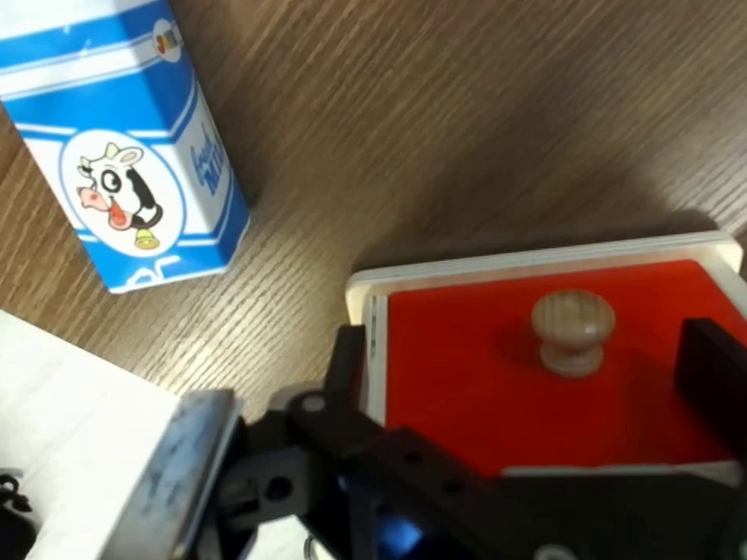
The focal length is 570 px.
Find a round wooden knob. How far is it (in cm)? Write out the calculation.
Location: (573, 317)
Edges: (553, 372), (584, 291)
Apparent size = √((584 − 553)² + (372 − 291)²) = 87 px
True size ≈ 2.5 cm
Distance = focal length × true size / apparent size = 570 × 2.5 / 87 = 16.4 cm
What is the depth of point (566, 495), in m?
0.09
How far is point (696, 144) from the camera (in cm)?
20.0
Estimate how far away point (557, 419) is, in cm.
15.7
